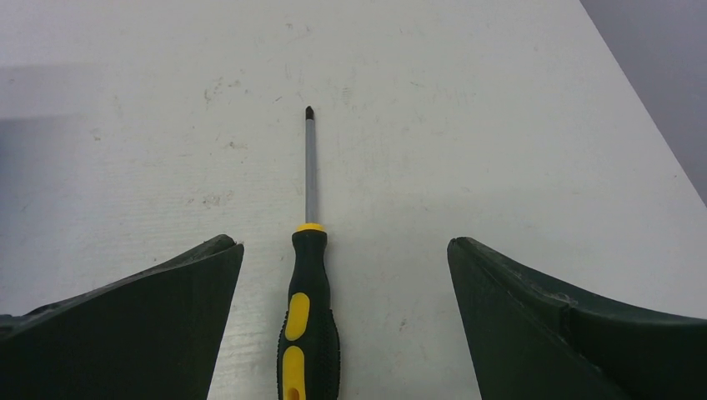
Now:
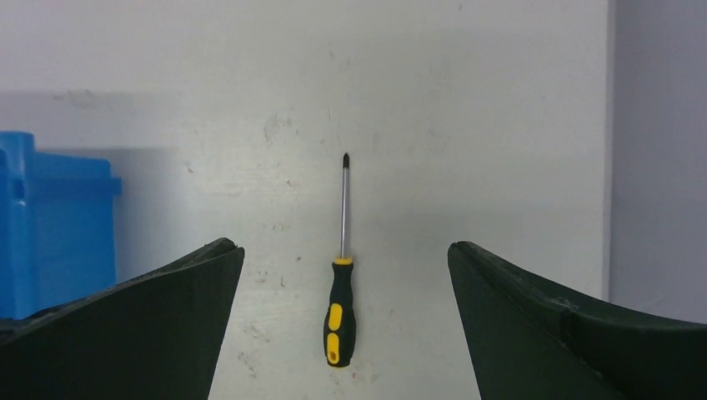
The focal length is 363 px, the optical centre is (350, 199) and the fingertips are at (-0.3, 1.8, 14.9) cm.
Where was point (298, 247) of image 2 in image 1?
[241, 227]
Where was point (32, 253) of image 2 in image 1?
out of view
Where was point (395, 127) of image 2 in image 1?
[369, 81]
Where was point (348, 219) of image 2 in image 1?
[314, 178]
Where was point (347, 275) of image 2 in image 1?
[316, 249]
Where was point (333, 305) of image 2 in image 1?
[293, 297]
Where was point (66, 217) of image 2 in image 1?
out of view
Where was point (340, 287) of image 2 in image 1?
[305, 267]
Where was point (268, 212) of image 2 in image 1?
[198, 181]
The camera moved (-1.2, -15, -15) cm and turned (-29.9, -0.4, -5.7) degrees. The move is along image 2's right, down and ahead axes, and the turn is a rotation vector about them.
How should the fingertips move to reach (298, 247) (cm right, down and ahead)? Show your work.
Same point in image 1: (241, 227)
Lens distortion: small
With the camera's turn undone = (241, 227) rotated by (29.9, 0.4, 5.7) degrees = (239, 13)
Parallax in y = 13 - 247 = -234 px
Pixels from centre = 13 - 199 = -186 px
Depth = (focal length * move down - pixels from centre * move ahead) / parallax = (363 * (-15) - (-186) * (-15)) / (-234) = (-5445 - 2790) / (-234) = -8235 / (-234) = 35.2 cm
Right of the camera = (x - centre x) * depth / focal length = (298 - 350) * 35.2 / 363 = -5.0 cm
Down from the camera = (y - centre y) * depth / focal length = (247 - 199) * 35.2 / 363 = 4.7 cm
From the fingertips = (right, down, depth) - fingertips = (-5.0, 4.7, 35.2) - (-0.3, 1.8, 14.9) = (-4.7, 2.9, 20.3) cm
Between the fingers? no
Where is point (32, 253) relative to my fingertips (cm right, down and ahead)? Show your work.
Same point in image 1: out of view, so can't triangulate
Depth by eye ≈ 23.4 cm
Right of the camera ≈ -20.9 cm
Down from the camera ≈ 3.6 cm
From the fingertips = (right, down, depth) - fingertips = (-20.9, 3.6, 23.4) - (-0.3, 1.8, 14.9) = (-20.6, 1.8, 8.5) cm
Between the fingers? no
